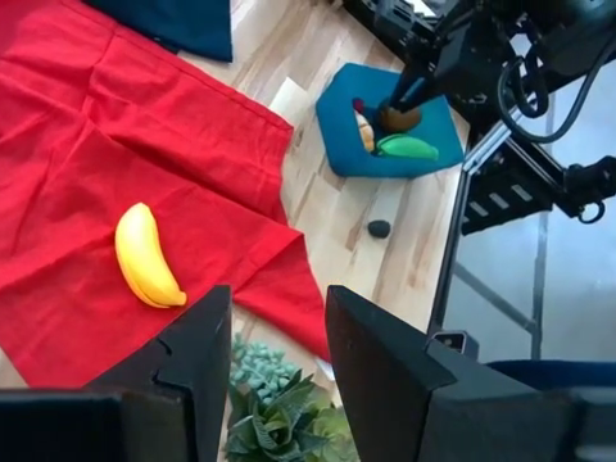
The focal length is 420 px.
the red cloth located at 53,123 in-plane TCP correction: left by 18.3 cm; up by 2.3 cm
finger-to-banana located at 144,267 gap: 25.7 cm
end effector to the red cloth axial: 28.0 cm
